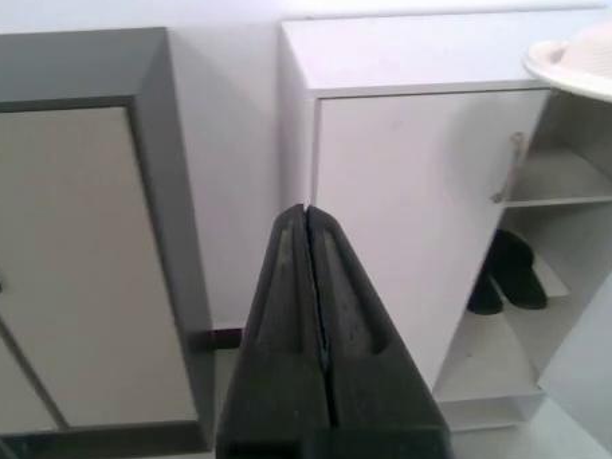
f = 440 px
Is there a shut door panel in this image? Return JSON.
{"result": true}
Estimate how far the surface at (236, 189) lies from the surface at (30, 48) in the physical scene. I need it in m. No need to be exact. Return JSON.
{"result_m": 0.38}
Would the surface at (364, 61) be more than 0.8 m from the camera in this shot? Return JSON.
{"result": false}
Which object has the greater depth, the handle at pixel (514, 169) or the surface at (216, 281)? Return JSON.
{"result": "surface at (216, 281)"}
